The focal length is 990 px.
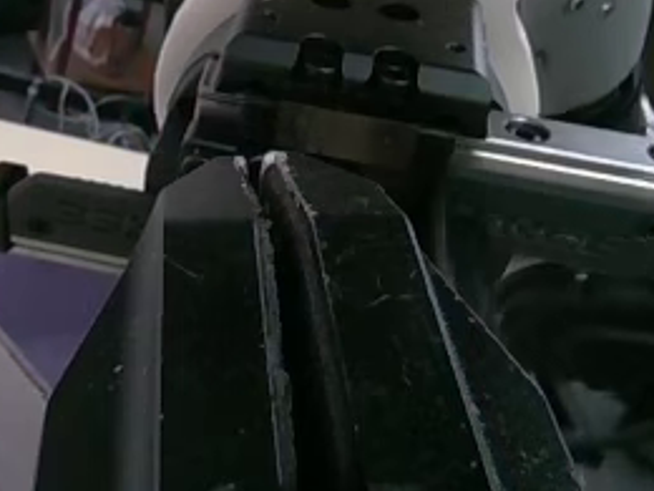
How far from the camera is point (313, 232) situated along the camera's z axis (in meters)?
0.075

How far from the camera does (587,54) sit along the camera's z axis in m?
0.262

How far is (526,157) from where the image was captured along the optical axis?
0.146m

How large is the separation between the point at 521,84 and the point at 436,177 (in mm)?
43

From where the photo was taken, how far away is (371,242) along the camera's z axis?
75 millimetres

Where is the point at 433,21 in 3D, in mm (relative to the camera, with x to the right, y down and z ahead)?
(16, -33, 149)

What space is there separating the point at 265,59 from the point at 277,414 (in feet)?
0.276

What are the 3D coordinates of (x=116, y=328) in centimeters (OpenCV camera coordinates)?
(-1.4, 0.6, 6.8)

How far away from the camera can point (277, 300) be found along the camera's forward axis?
2.87 inches

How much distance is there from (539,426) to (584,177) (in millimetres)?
86

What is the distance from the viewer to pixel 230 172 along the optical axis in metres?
0.086

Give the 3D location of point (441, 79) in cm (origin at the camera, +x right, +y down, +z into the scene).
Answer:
(1.6, -2.3, 14.0)

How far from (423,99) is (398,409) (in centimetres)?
8.1

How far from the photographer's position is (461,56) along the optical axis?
0.473 feet

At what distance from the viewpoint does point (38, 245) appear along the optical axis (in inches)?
6.20

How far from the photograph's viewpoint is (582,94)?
0.272 m
